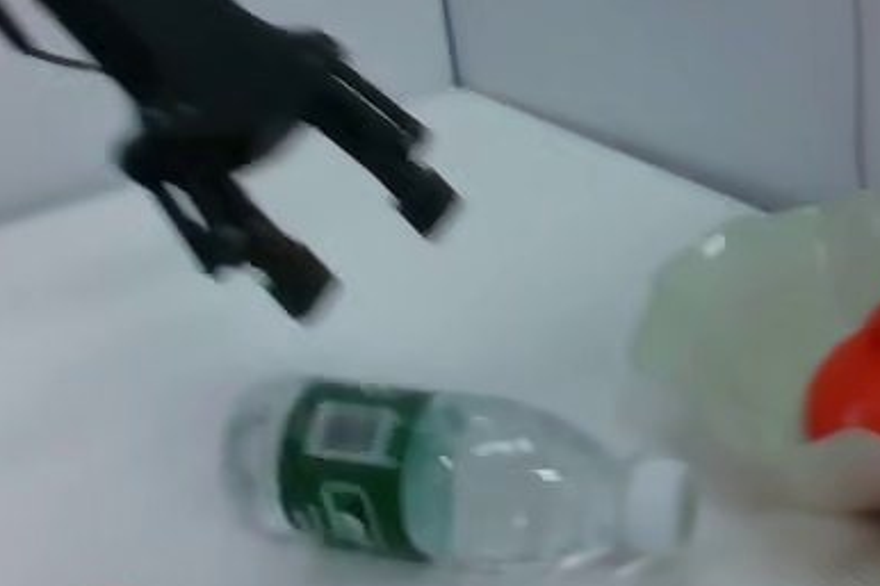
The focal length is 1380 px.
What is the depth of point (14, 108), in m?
0.90
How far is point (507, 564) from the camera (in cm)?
48.0
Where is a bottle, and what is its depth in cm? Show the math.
Pixel: (416, 475)
Edges: (227, 458), (695, 504)
Size in pixels = sqrt((695 - 227)^2 + (504 - 458)^2) = 470 px
Physical size: about 18.2 cm
Distance = focal length * physical size / size in pixels = 1380 * 18.2 / 470 = 53.4 cm
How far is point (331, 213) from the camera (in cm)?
85.7
